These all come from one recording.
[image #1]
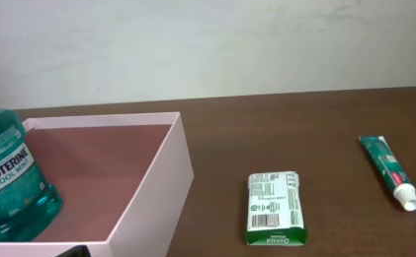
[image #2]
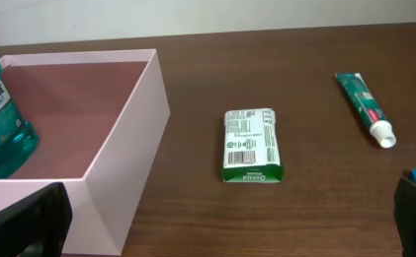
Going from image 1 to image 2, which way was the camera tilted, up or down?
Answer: down
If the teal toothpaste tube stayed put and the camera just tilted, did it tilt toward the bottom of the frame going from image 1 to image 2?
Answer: yes
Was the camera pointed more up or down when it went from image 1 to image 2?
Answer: down
